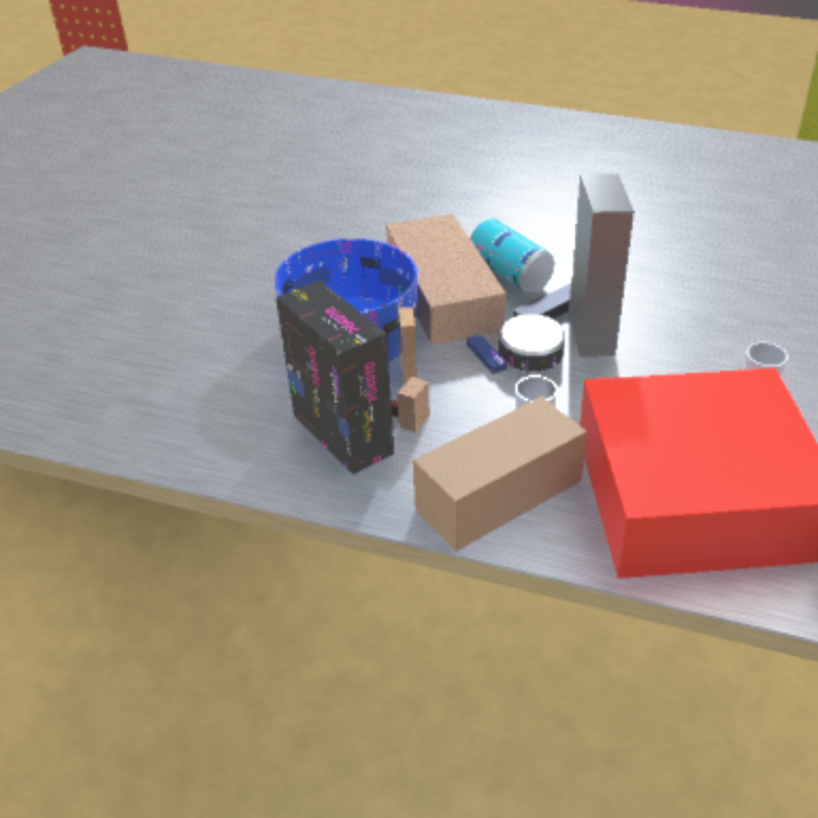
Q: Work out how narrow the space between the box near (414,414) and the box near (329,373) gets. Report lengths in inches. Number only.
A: 1.2
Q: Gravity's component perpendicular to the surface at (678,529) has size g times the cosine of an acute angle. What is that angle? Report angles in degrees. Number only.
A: 90
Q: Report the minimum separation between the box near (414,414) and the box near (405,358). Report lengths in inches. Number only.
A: 2.0
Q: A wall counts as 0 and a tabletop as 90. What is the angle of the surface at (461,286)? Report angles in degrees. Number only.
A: 90
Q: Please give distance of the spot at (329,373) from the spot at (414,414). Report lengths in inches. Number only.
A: 5.4
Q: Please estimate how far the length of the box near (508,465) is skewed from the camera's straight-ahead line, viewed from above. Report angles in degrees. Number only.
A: 58
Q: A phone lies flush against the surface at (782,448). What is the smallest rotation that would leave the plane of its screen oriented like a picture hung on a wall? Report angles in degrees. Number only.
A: 90
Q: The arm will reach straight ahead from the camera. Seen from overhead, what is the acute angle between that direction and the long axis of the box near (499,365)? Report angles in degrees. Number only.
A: 23
